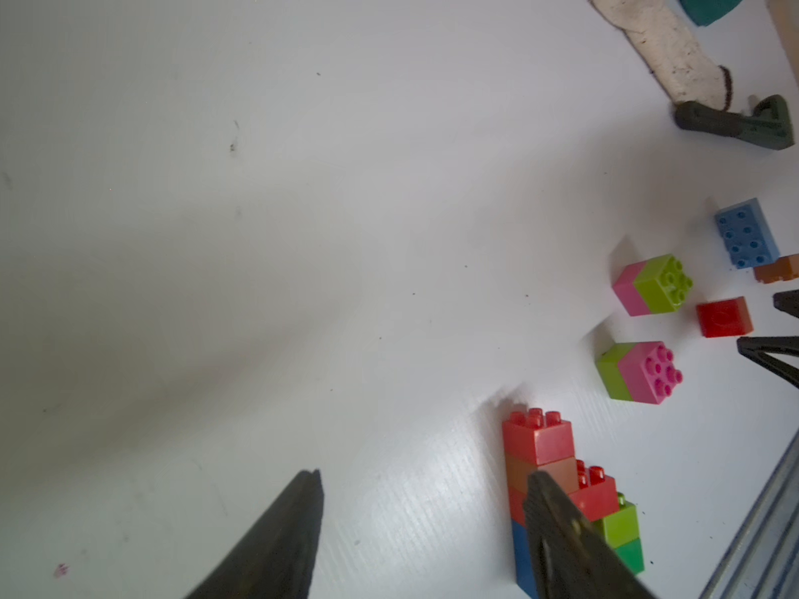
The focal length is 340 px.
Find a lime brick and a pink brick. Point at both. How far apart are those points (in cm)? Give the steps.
Lime brick: at (663, 285), depth ≈ 25.7 cm
Pink brick: at (633, 304), depth ≈ 28.2 cm
Gap across the image ≈ 1.6 cm
Depth gap = 28.2 - 25.7 = 2.5 cm
Distance = sqrt(gap across the image^2 + depth gap^2) = sqrt(1.6^2 + 2.5^2) = 3.0 cm
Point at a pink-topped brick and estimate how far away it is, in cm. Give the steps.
Pixel: (647, 369)
Opposite edges: (626, 383), (672, 362)
Size in pixels = sqrt((672 - 626)^2 + (383 - 362)^2) = 51 px
Real size ≈ 3.7 cm
Depth = focal length * real size / size in pixels = 340 * 3.7 / 51 = 24.7 cm
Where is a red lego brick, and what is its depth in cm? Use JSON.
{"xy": [723, 319], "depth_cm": 31.8}
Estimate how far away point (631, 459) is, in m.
0.27
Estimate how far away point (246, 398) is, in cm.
17.0
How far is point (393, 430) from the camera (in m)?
0.20
